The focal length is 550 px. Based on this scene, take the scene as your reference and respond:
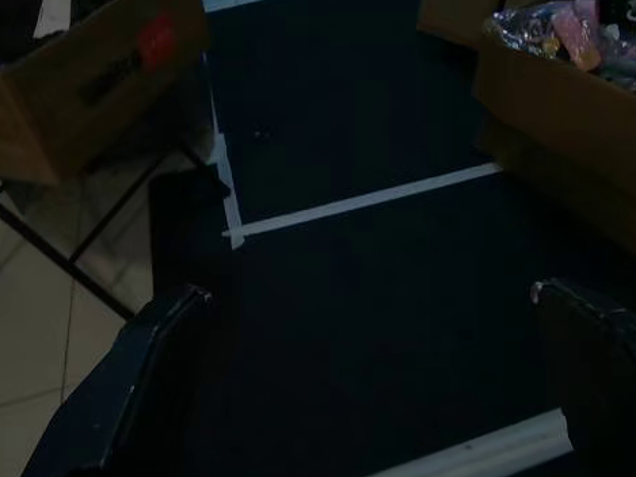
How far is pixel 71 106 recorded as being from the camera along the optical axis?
2.676 feet

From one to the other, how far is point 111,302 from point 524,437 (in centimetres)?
78.8

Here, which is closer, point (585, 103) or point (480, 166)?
point (585, 103)

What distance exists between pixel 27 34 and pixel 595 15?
3.385ft

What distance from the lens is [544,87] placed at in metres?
1.057

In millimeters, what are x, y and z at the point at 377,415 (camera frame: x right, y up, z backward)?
(101, -298, -934)

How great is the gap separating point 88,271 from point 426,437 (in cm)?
82.0

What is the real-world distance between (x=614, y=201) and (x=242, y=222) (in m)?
0.793

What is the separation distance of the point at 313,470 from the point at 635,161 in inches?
30.30

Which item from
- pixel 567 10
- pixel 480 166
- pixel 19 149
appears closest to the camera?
pixel 19 149

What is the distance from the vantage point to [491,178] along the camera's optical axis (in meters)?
1.294

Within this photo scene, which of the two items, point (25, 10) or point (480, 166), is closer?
point (25, 10)

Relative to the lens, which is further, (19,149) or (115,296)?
(115,296)

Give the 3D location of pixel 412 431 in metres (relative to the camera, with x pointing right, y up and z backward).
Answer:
(0.156, -0.316, -0.907)

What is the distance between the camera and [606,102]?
3.161ft

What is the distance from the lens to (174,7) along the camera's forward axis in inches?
38.30

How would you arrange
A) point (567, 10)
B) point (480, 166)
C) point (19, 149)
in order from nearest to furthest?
point (19, 149) < point (567, 10) < point (480, 166)

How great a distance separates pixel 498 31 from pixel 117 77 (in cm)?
72.0

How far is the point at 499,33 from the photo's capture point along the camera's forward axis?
108.1 cm

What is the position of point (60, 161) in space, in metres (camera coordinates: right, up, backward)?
(-0.373, 0.111, -0.814)

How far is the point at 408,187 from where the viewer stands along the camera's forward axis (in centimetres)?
130.9

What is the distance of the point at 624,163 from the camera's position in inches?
38.99

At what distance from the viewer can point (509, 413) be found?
0.902m
